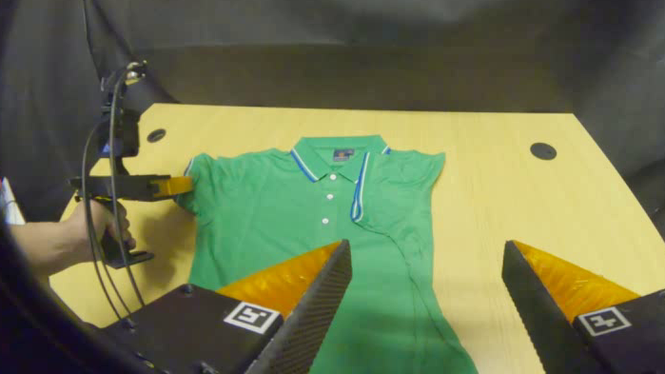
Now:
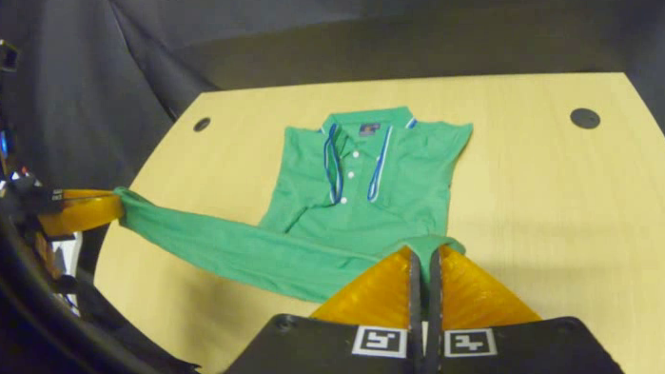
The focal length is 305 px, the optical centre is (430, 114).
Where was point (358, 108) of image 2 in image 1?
[329, 134]
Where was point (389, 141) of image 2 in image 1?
[367, 166]
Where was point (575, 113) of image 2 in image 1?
[534, 147]
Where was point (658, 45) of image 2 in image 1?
[605, 89]
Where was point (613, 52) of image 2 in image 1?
[564, 96]
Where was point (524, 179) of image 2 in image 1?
[498, 201]
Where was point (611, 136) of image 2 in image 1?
[569, 168]
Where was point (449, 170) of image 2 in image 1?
[428, 194]
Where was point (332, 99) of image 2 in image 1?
[300, 124]
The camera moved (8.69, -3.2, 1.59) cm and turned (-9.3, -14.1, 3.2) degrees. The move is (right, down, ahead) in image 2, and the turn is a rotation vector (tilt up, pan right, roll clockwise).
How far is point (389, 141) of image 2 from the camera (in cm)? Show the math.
In image 1: (367, 166)
Lens distortion: too large to triangulate
Depth ~ 49.8 cm
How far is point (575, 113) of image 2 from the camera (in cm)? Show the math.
In image 1: (534, 147)
Lens distortion: too large to triangulate
Depth ~ 51.0 cm
